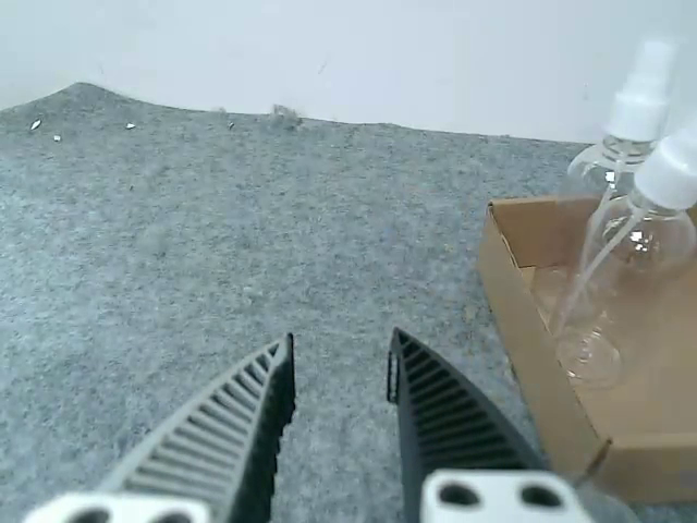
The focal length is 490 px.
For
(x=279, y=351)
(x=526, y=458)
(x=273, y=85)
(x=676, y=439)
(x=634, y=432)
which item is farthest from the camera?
(x=273, y=85)

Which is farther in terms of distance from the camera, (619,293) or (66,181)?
(66,181)

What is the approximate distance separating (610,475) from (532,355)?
0.201 feet

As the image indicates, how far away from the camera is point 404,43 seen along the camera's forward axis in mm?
417

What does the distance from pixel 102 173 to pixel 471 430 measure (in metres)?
0.414

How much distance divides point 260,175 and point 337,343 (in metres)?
0.191

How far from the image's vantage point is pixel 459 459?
0.268 feet

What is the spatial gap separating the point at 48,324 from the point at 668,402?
0.339 metres

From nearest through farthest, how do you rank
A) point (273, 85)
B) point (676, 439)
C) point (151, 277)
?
point (676, 439) → point (151, 277) → point (273, 85)

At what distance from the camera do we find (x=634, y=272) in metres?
0.206

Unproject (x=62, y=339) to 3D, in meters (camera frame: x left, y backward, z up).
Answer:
(0.163, -0.282, -0.043)

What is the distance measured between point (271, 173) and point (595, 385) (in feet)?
0.928

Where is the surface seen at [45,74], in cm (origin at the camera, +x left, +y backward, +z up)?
(32.2, -52.4, 20.2)

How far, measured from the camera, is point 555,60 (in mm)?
399

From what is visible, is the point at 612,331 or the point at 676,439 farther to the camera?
the point at 612,331

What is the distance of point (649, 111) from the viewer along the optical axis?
210 mm

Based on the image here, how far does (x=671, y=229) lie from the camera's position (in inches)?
7.58

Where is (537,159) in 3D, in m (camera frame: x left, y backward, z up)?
(-0.160, -0.416, 0.088)

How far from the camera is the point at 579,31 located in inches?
15.01

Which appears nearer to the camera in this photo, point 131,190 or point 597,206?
point 597,206

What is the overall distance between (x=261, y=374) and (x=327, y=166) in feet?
1.069

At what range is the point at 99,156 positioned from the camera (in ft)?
1.434

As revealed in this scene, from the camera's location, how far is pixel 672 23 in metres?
0.363
